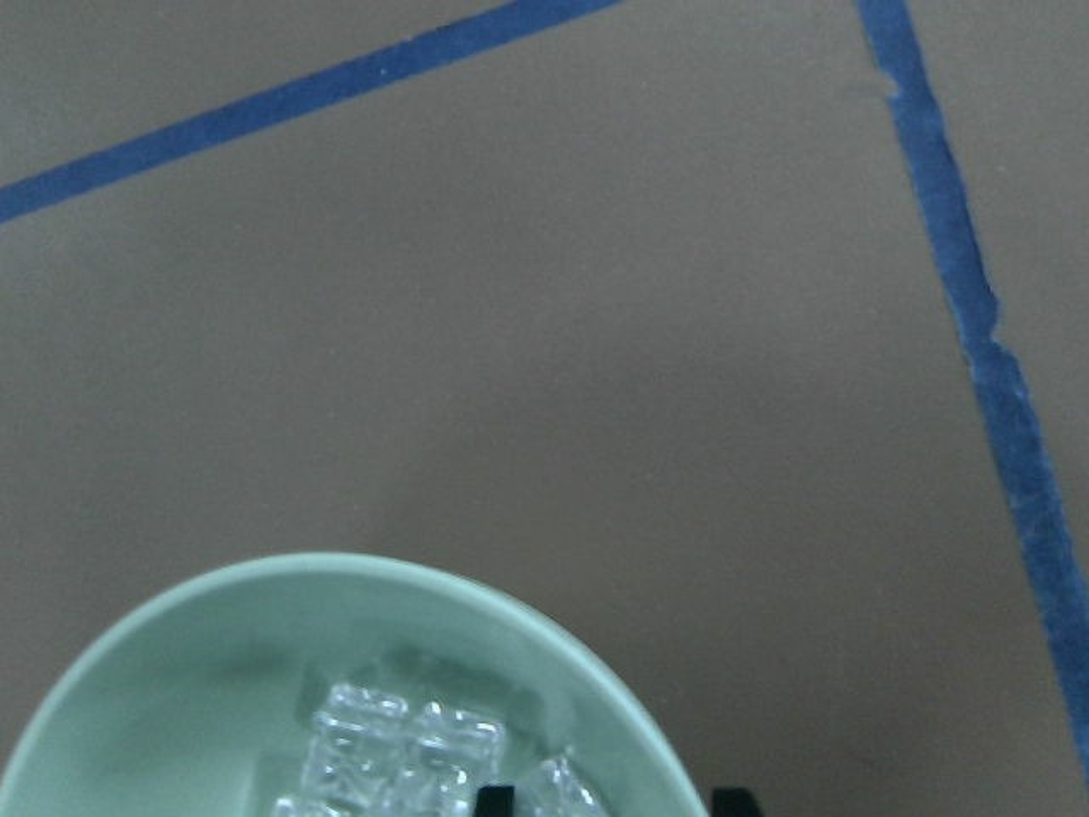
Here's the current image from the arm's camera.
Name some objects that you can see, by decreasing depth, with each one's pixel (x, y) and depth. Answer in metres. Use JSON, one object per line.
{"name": "clear plastic block", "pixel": [358, 744], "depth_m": 0.178}
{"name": "clear plastic block", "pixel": [453, 753], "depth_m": 0.177}
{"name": "light green bowl", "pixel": [198, 702], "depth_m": 0.161}

